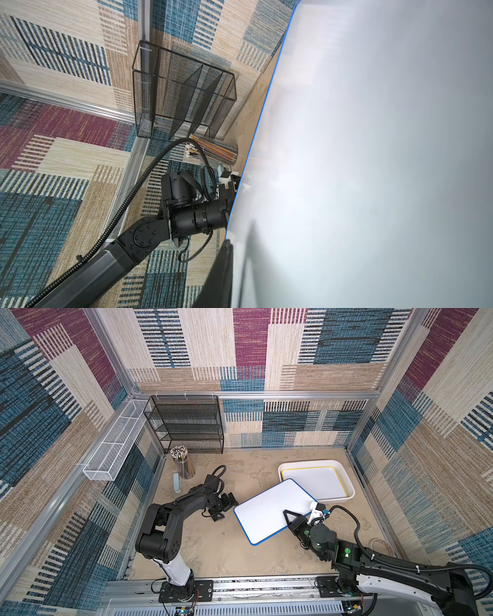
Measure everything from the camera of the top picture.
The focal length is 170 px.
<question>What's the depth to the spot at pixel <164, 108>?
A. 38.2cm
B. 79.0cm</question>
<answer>B</answer>
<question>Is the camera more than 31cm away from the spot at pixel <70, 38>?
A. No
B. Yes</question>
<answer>B</answer>
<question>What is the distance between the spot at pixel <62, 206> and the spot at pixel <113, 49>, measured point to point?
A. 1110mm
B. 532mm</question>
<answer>B</answer>
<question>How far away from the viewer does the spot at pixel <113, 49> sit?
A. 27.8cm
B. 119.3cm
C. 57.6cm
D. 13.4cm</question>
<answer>C</answer>
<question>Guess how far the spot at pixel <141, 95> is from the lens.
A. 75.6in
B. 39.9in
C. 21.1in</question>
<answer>C</answer>
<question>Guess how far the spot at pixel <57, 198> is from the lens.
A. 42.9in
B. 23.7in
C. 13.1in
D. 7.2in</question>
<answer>B</answer>
